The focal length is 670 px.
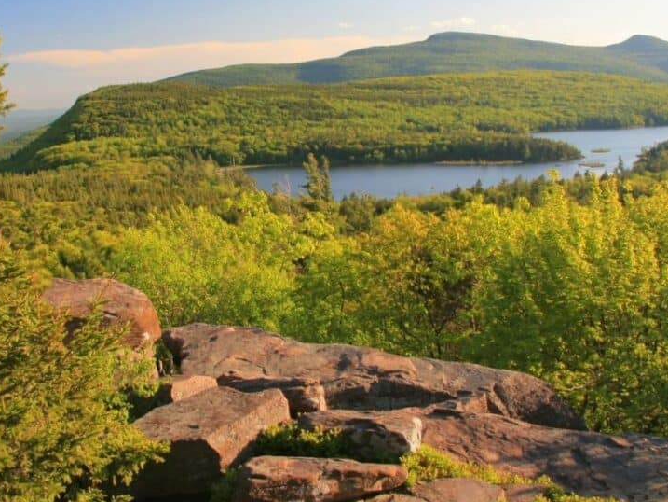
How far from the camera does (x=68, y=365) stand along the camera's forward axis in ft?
38.5

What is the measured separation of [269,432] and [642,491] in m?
7.43

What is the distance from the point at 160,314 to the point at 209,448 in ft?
71.1

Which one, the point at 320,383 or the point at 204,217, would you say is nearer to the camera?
the point at 320,383

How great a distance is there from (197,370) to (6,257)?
27.8ft

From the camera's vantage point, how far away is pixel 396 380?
17574mm

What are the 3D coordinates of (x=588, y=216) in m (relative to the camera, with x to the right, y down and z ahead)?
(10.20, -1.39, 26.88)

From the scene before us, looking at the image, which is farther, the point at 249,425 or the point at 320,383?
the point at 320,383

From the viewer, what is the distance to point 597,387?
21047 mm

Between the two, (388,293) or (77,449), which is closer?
(77,449)

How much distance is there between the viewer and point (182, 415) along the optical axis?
47.7 ft

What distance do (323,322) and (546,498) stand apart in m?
19.9

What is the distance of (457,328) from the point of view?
98.8ft

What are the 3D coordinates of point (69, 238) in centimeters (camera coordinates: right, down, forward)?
(-2622, -123, 6747)

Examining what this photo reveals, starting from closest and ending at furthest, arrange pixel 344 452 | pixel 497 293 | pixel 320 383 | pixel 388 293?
pixel 344 452 → pixel 320 383 → pixel 497 293 → pixel 388 293

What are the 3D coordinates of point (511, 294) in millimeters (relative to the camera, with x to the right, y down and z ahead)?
(6643, 1621, 25033)

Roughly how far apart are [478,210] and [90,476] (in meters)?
23.0

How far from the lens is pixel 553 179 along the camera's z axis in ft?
107

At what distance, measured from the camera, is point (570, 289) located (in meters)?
22.9

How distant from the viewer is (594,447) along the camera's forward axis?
562 inches

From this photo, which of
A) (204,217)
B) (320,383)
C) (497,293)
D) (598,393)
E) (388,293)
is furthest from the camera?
(204,217)

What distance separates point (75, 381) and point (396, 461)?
6.09 meters

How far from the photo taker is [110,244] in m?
62.6
